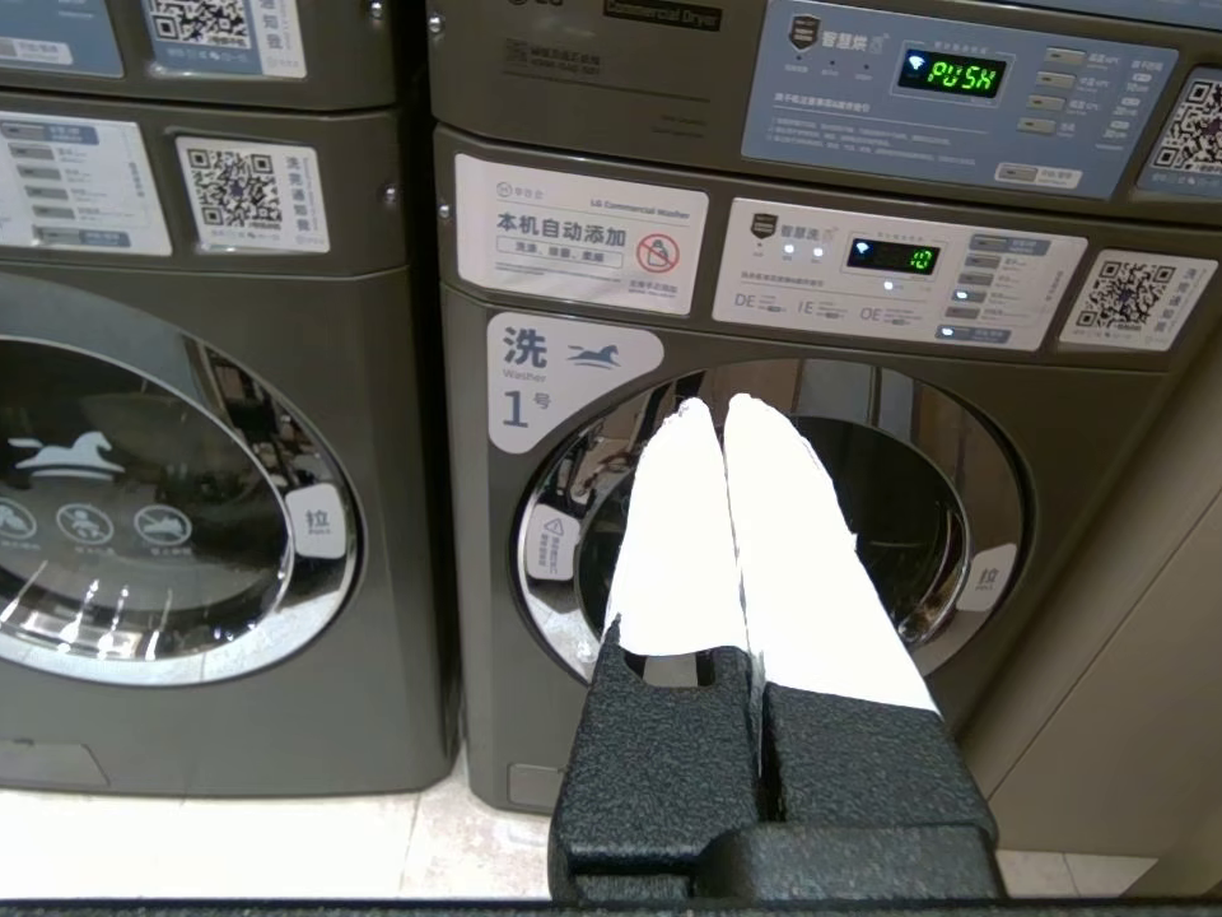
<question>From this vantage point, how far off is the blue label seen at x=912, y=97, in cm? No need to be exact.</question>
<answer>56 cm</answer>
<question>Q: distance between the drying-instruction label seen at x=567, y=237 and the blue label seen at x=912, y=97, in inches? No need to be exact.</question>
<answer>10 in</answer>
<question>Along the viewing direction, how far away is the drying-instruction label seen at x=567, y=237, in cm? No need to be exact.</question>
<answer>64 cm</answer>
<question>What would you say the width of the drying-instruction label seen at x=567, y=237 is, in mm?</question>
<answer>100 mm</answer>
